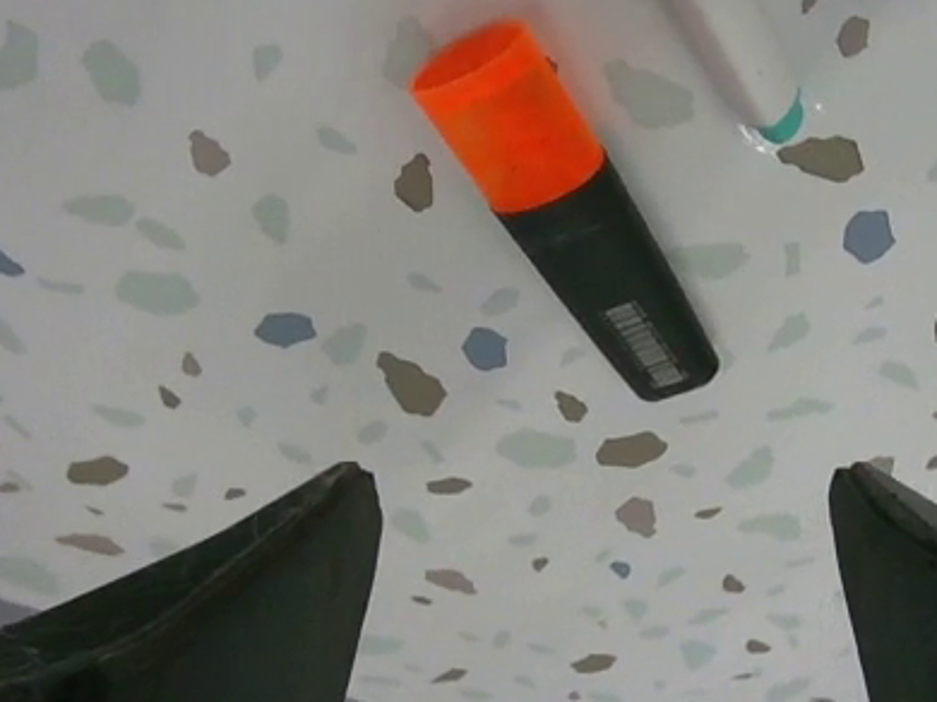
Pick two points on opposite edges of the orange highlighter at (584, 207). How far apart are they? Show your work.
Actual size ≈ 2.5 cm
Endpoints: (525, 249), (620, 183)
Apparent size = √((620 - 525)² + (249 - 183)²) = 116 px
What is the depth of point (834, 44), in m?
0.188
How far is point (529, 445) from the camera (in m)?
0.279
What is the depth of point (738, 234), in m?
0.223
